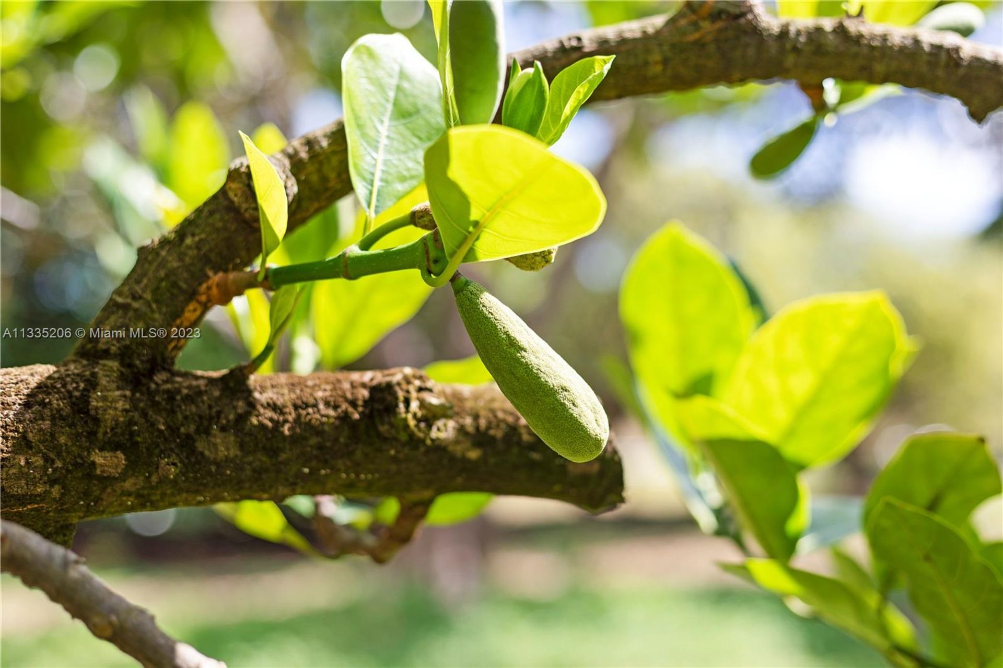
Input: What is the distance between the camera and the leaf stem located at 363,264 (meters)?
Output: approx. 0.334 m
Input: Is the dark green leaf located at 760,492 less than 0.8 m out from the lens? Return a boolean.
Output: true
